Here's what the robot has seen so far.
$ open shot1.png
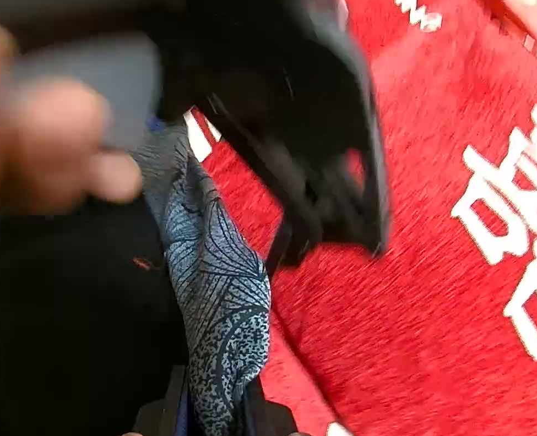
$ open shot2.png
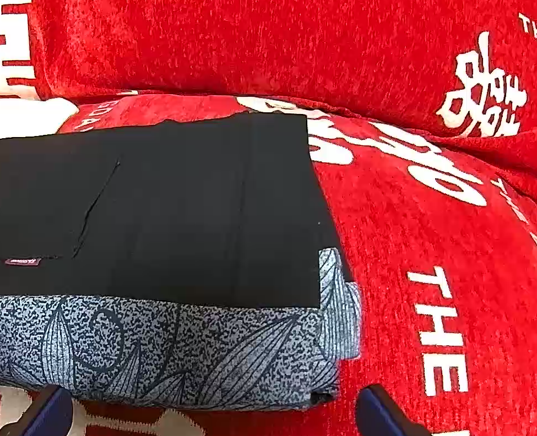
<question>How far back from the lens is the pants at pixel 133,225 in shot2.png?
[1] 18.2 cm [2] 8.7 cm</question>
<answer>1</answer>
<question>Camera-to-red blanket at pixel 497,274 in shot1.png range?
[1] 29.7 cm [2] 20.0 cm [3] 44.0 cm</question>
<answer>1</answer>
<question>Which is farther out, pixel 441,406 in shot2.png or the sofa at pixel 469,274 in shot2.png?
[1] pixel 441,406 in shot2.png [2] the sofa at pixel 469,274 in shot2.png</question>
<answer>2</answer>
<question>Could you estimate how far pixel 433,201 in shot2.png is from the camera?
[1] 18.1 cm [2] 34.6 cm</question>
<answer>2</answer>
